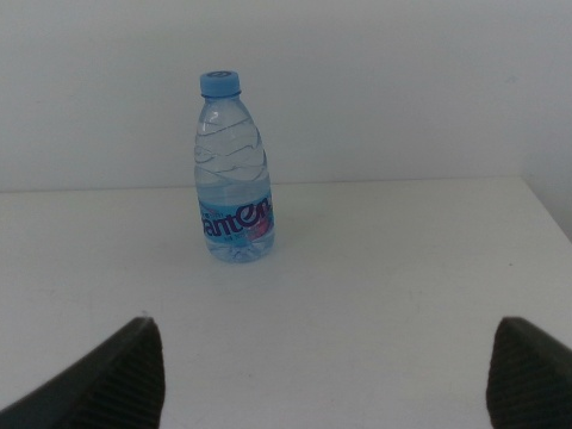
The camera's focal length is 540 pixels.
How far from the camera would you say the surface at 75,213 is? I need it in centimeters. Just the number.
62.0
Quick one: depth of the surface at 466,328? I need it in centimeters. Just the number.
39.8
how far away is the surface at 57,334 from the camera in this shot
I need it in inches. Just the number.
16.5
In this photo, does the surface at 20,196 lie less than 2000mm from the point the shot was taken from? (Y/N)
Y
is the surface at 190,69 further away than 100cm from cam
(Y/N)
N
